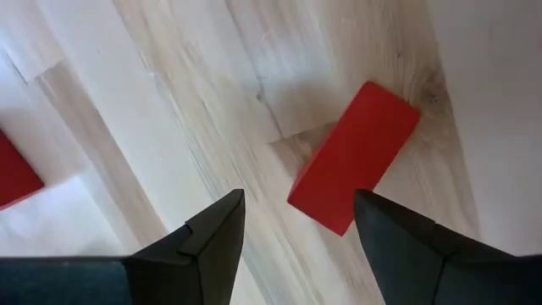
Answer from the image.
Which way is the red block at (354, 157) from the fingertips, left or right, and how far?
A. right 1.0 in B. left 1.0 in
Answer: A. right 1.0 in
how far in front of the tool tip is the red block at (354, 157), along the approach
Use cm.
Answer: 1.4 cm.
